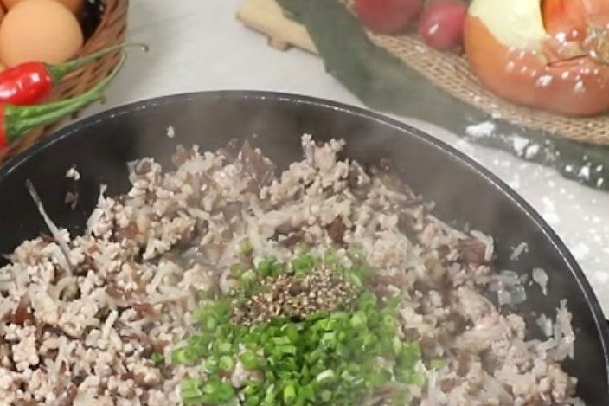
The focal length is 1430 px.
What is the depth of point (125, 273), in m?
0.655
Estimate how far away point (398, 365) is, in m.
0.628
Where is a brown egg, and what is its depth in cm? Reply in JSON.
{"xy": [39, 33], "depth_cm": 72.2}
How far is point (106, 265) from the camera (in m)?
0.661
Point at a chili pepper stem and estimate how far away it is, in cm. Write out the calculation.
Location: (51, 109)
Edges: (4, 130), (125, 59)
Span in pixels = sqrt((125 - 4)^2 + (130 - 59)^2) = 140 px
True span ≈ 6.7 cm
Distance from the camera = focal length * true span / span in pixels = 1430 * 6.7 / 140 = 68.4 cm
